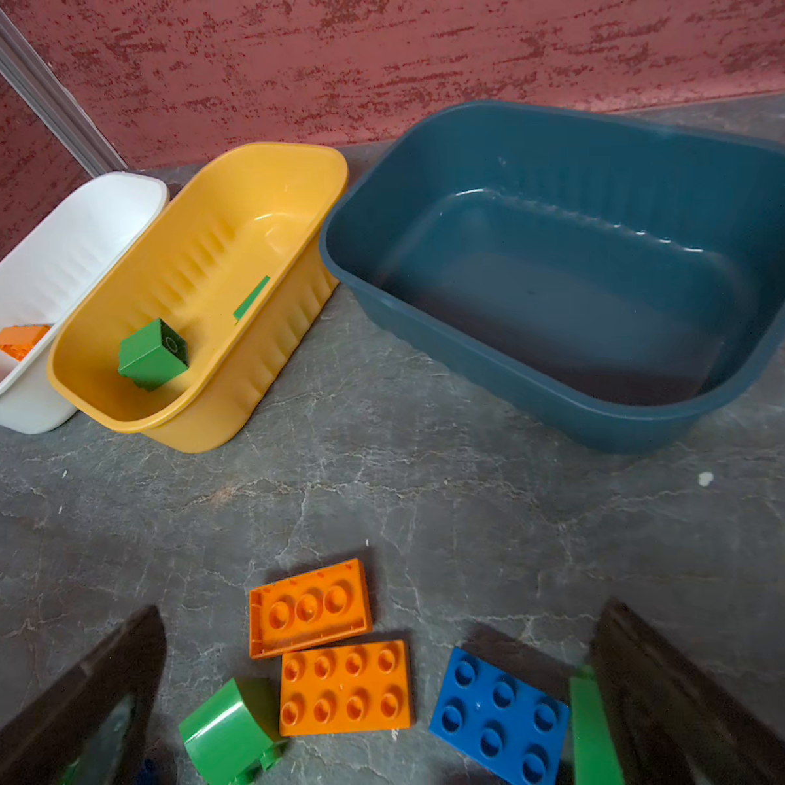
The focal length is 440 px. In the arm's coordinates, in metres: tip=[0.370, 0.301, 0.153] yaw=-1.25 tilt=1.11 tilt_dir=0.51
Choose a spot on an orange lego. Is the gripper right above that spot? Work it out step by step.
Orange lego: pixel (343, 688)
Going straight down, the gripper lands at: (468, 670)
Error right in the picture ≈ -0.062 m
Error up in the picture ≈ -0.005 m
Picture right, in the arm's axes = (cos(yaw), sin(yaw)) = (cos(-1.25), sin(-1.25)) = (0.315, -0.949)
Picture up, in the arm's axes = (-sin(yaw), cos(yaw)) = (0.949, 0.315)
Move = error right × picture right + error up × picture up = -0.062 × (0.315, -0.949) + (-0.005) × (0.949, 0.315) = (-0.024, 0.057) m
New position = tip + move = (0.370, 0.301) + (-0.024, 0.057) = (0.346, 0.358) m
Length of the move = √((-0.024)² + 0.057²) = 0.062 m
Lined up (within 0.02 m)? 0.062 ≥ 0.02, so no
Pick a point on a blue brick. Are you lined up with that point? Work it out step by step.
Blue brick: pixel (500, 721)
Going straight down, the gripper lands at: (468, 670)
Error right in the picture ≈ 0.010 m
Error up in the picture ≈ -0.017 m
Picture right, in the arm's axes = (cos(yaw), sin(yaw)) = (cos(-1.25), sin(-1.25)) = (0.315, -0.949)
Picture up, in the arm's axes = (-sin(yaw), cos(yaw)) = (0.949, 0.315)
Move = error right × picture right + error up × picture up = 0.010 × (0.315, -0.949) + (-0.017) × (0.949, 0.315) = (-0.013, -0.015) m
New position = tip + move = (0.370, 0.301) + (-0.013, -0.015) = (0.357, 0.286) m
Length of the move = √((-0.013)² + (-0.015)²) = 0.01985 m
Lined up (within 0.02 m)? 0.01985 < 0.02, so yes
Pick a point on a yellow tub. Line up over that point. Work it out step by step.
Yellow tub: pixel (234, 233)
Going straight down, the gripper lands at: (468, 670)
Error right in the picture ≈ -0.178 m
Error up in the picture ≈ 0.339 m
Picture right, in the arm's axes = (cos(yaw), sin(yaw)) = (cos(-1.25), sin(-1.25)) = (0.315, -0.949)
Picture up, in the arm's axes = (-sin(yaw), cos(yaw)) = (0.949, 0.315)
Move = error right × picture right + error up × picture up = -0.178 × (0.315, -0.949) + 0.339 × (0.949, 0.315) = (0.266, 0.276) m
New position = tip + move = (0.370, 0.301) + (0.266, 0.276) = (0.636, 0.577) m
Length of the move = √(0.266² + 0.276²) = 0.383 m
Lined up to begin with (within 0.02 m)? 0.383 ≥ 0.02, so no
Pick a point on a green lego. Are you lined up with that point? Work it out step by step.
Green lego: pixel (152, 350)
Going straight down, the gripper lands at: (468, 670)
Error right in the picture ≈ -0.208 m
Error up in the picture ≈ 0.198 m
Picture right, in the arm's axes = (cos(yaw), sin(yaw)) = (cos(-1.25), sin(-1.25)) = (0.315, -0.949)
Picture up, in the arm's axes = (-sin(yaw), cos(yaw)) = (0.949, 0.315)
Move = error right × picture right + error up × picture up = -0.208 × (0.315, -0.949) + 0.198 × (0.949, 0.315) = (0.122, 0.260) m
New position = tip + move = (0.370, 0.301) + (0.122, 0.260) = (0.492, 0.561) m
Length of the move = √(0.122² + 0.260²) = 0.287 m
Lined up (within 0.02 m)? 0.287 ≥ 0.02, so no
